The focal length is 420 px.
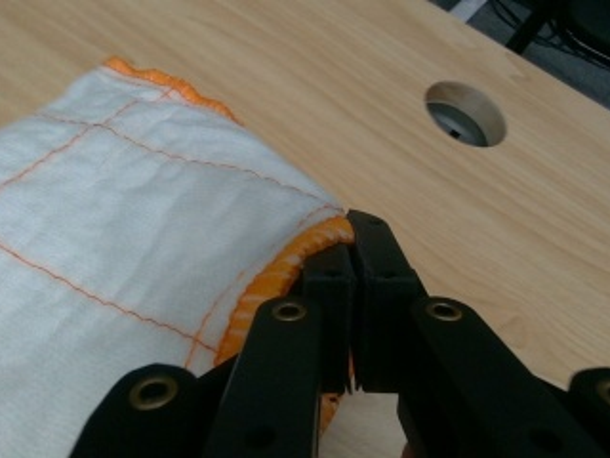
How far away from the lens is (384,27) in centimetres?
25.5

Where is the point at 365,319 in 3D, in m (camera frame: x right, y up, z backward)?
(0.011, -0.017, -0.077)

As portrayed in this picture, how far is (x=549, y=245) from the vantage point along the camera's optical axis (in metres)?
0.197

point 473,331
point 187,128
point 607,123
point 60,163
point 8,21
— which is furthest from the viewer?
point 607,123

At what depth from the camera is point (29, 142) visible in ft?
0.438

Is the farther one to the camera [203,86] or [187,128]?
[203,86]

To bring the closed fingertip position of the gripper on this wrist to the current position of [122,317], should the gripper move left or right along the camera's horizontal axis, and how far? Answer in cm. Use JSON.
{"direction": "left", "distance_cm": 5.3}

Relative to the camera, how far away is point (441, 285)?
0.560ft

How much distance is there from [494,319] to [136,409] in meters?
0.154

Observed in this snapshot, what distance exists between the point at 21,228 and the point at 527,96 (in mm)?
271

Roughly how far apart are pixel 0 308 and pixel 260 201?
7.1 cm

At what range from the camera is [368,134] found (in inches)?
8.08

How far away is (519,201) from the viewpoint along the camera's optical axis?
0.207m

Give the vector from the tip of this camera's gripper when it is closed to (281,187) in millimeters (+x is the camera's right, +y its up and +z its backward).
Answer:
(-15, 19, -20)

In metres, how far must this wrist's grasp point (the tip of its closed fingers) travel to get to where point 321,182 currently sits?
0.075

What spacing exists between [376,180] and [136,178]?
105 millimetres

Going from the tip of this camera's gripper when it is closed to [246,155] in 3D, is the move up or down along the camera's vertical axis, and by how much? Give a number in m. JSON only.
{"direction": "up", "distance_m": 0.032}

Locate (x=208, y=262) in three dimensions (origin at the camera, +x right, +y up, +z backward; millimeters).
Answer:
(-26, -9, -114)

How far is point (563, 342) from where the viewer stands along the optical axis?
0.171 metres

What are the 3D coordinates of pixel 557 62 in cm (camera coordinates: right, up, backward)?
(92.7, 61.3, -151.9)

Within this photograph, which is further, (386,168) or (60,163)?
(386,168)

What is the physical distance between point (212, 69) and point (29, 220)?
0.121m

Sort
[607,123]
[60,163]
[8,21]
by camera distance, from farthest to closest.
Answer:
[607,123] → [8,21] → [60,163]

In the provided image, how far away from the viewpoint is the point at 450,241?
7.24 inches

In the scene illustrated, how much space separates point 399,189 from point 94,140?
0.416 feet

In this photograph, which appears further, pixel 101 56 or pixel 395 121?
pixel 395 121

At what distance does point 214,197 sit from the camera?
12.8 centimetres
